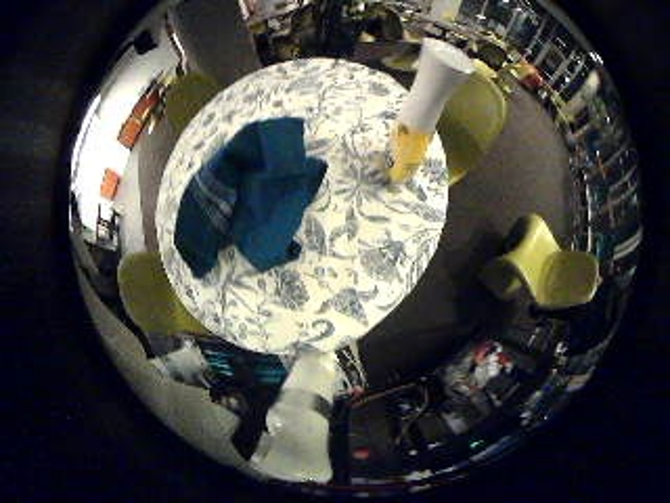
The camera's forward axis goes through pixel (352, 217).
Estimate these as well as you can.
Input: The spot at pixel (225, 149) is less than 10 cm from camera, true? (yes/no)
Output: No.
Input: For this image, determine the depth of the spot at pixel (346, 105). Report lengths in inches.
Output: About 14.9 in from the camera.
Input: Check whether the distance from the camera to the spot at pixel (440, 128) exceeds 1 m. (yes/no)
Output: No.
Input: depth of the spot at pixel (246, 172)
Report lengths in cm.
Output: The camera is 23.4 cm from the spot at pixel (246, 172).
